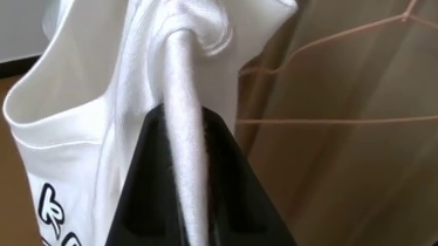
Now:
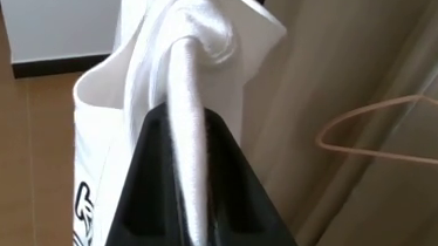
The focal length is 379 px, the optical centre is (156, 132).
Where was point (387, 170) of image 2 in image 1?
[269, 136]
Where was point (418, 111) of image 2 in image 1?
[284, 81]
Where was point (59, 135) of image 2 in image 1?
out of view
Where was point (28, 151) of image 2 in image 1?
out of view
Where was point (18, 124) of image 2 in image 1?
out of view
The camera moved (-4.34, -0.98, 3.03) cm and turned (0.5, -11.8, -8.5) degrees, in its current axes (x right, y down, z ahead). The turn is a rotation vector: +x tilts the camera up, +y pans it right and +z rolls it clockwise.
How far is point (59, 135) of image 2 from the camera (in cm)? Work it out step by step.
Match in image 1: out of view, so can't triangulate
Depth: about 166.2 cm
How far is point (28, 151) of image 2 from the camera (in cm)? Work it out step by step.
Match in image 1: out of view, so can't triangulate
Depth: about 157.5 cm
